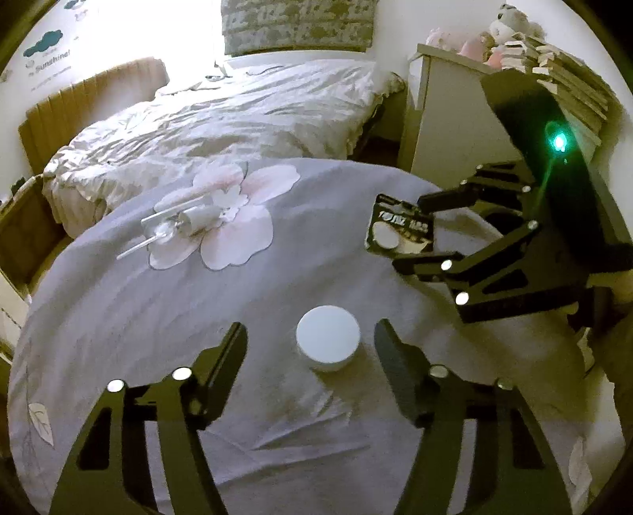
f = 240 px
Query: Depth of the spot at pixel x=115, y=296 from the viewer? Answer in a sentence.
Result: The estimated depth of the spot at pixel x=115, y=296 from the camera is 0.155 metres.
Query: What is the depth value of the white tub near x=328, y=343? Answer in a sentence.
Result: The z-distance from the camera to the white tub near x=328, y=343 is 0.125 metres.
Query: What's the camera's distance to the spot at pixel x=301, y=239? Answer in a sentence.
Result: In this image, the depth of the spot at pixel x=301, y=239 is roughly 0.188 metres.
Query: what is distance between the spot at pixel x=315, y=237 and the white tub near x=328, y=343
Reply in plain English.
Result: Straight-line distance, the spot at pixel x=315, y=237 to the white tub near x=328, y=343: 0.090 metres.
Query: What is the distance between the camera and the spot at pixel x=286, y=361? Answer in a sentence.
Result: Relative to the camera, the spot at pixel x=286, y=361 sits at a depth of 0.132 metres.
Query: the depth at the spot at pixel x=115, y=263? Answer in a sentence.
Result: The scene depth at the spot at pixel x=115, y=263 is 0.177 metres.
